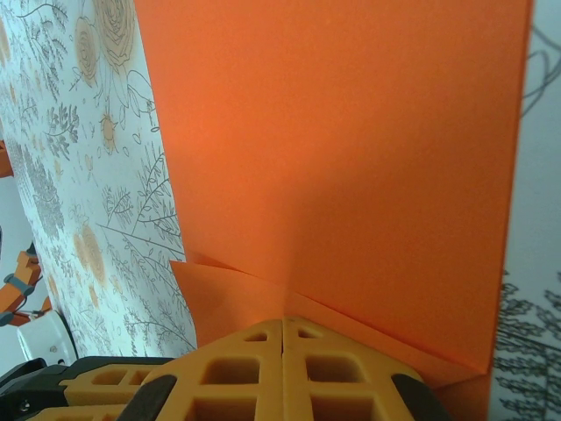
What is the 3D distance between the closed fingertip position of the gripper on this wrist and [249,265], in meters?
0.022

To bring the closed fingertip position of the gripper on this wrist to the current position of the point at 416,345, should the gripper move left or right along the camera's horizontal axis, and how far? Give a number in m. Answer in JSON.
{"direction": "right", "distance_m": 0.025}

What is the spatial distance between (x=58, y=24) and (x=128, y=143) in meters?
0.093

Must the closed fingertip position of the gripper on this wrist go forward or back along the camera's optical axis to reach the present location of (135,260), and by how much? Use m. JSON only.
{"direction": "forward", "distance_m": 0.085}

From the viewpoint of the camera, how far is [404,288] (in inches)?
2.53

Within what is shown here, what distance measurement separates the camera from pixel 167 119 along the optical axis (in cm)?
11.6

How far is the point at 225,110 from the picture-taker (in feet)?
0.298

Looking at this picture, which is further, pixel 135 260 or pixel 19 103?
pixel 19 103

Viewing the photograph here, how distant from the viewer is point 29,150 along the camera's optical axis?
342 millimetres

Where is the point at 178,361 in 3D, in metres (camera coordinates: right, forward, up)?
(-0.021, 0.069, -0.031)

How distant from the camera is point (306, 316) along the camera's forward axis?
87mm

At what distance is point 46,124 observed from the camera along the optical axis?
0.842ft

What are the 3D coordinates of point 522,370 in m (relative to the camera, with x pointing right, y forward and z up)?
(0.037, 0.053, -0.025)

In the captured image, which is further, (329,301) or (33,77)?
(33,77)

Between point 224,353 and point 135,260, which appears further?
point 135,260

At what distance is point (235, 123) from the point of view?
8.9 centimetres

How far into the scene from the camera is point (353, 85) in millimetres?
62

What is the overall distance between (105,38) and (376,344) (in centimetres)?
14.9

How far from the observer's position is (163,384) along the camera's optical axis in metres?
0.061

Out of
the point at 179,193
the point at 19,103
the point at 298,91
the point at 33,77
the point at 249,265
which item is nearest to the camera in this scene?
the point at 298,91

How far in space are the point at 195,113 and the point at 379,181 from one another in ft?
0.207

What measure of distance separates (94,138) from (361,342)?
17.0 centimetres

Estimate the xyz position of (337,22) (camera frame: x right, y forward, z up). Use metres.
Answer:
(0.010, 0.061, 0.033)

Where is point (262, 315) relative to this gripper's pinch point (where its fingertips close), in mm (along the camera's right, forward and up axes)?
(-6, 7, 3)

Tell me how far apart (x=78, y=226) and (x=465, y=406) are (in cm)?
27.4

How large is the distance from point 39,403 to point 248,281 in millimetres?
84

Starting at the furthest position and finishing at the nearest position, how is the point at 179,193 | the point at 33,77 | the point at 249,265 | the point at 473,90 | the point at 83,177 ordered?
the point at 33,77 → the point at 83,177 → the point at 179,193 → the point at 249,265 → the point at 473,90
